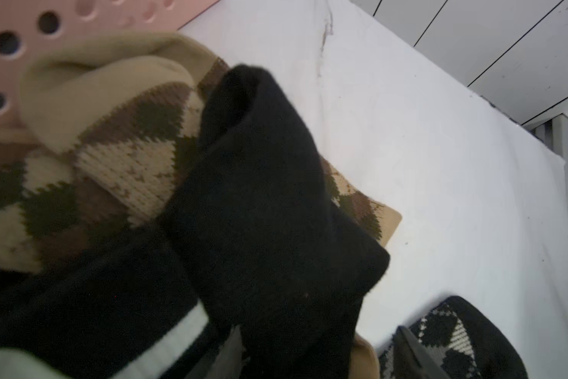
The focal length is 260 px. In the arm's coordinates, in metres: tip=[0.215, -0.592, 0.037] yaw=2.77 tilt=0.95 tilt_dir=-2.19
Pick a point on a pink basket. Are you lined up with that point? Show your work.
Pink basket: pixel (5, 12)
Spot straight below the gripper: (293, 335)
Gap right in the picture ≈ -0.105 m
Gap up in the picture ≈ 0.086 m
Picture right, in the arm's axes = (cos(yaw), sin(yaw)) = (cos(2.77), sin(2.77)) = (-0.932, 0.363)
Picture up, in the arm's axes = (-sin(yaw), cos(yaw)) = (-0.363, -0.932)
Move = gap right × picture right + gap up × picture up = -0.105 × (-0.932, 0.363) + 0.086 × (-0.363, -0.932) = (0.067, -0.118) m
Target = tip + move = (0.215, -0.592) + (0.067, -0.118) = (0.282, -0.710) m
Length of the move = √(0.067² + (-0.118)²) = 0.136 m
Lined up (within 0.02 m)? 0.136 ≥ 0.02, so no
